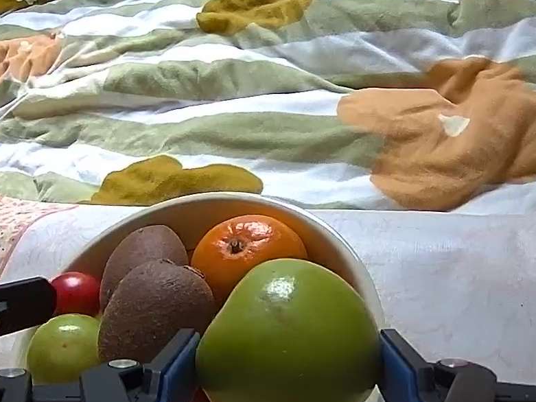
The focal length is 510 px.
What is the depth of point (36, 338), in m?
0.229
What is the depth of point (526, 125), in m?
0.538
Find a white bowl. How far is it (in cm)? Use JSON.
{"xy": [191, 216], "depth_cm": 29.3}
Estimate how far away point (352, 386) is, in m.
0.118
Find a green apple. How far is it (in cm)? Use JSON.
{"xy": [289, 352], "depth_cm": 11.5}
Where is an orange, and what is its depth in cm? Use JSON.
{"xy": [248, 241], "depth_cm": 24.3}
